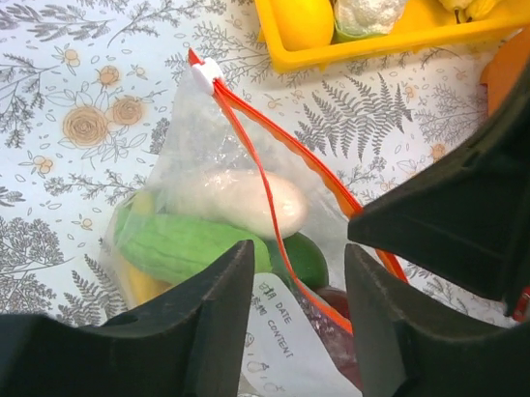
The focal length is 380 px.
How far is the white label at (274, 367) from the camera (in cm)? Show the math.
Real size ≈ 4.9 cm
Edges: (250, 385), (318, 337)
Apparent size = √((318 - 250)² + (385 - 337)²) = 83 px
Distance = focal length × real size / apparent size = 380 × 4.9 / 83 = 22.4 cm
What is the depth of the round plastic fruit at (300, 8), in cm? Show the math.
Real size ≈ 5.7 cm
Edges: (275, 16), (329, 0)
Apparent size = √((329 - 275)² + (16 - 0)²) = 56 px
Distance = focal length × real size / apparent size = 380 × 5.7 / 56 = 38.7 cm
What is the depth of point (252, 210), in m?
0.236
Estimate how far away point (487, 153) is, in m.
0.141
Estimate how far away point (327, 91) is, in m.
0.432
